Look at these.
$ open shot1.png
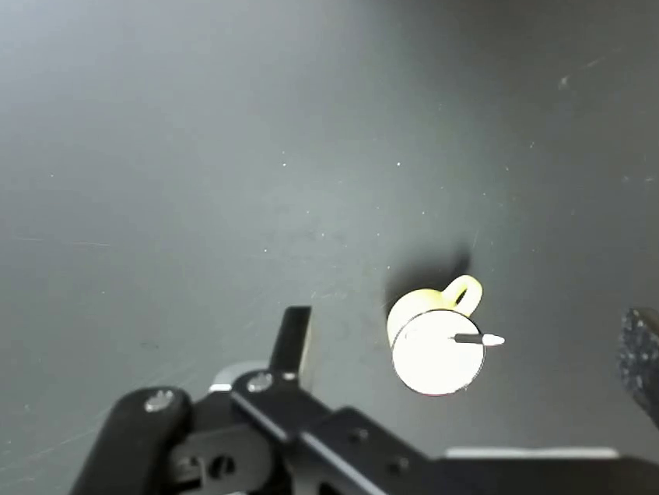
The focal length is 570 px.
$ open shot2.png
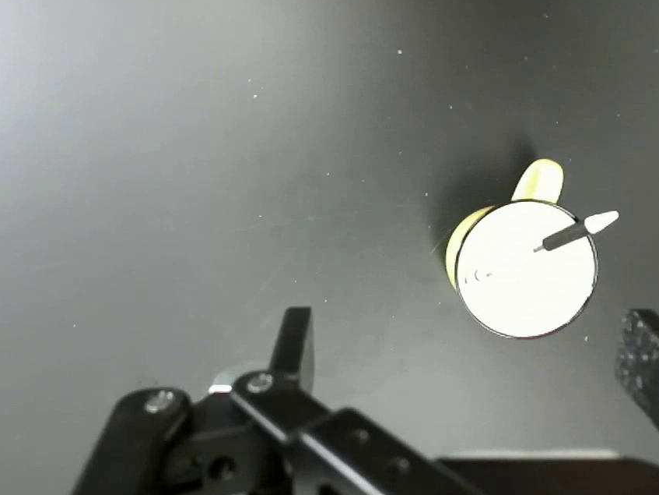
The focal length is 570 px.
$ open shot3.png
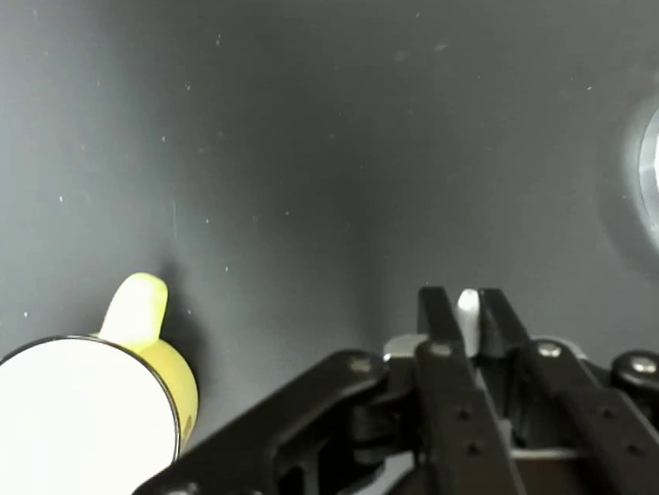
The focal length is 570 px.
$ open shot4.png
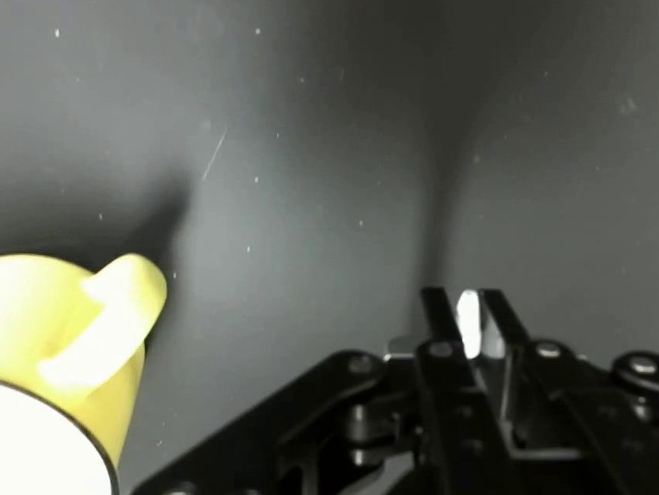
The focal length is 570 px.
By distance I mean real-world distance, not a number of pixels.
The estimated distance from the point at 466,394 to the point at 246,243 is 16 centimeters.
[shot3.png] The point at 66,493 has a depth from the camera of 26 centimeters.
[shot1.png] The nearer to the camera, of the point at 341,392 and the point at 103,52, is the point at 103,52.
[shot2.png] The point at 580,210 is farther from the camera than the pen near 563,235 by 8 centimeters.
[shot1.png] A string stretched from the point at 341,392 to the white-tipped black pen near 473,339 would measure 19 centimeters.
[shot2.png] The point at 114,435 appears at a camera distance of 10 centimeters.
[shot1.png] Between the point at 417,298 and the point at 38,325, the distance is 42 centimeters.
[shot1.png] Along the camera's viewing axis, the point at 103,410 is 67 centimeters out.
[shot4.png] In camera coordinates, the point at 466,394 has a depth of 10 centimeters.
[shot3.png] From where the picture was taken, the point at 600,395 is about 10 centimeters away.
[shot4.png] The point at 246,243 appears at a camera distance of 25 centimeters.
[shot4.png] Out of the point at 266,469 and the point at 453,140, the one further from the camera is the point at 453,140.
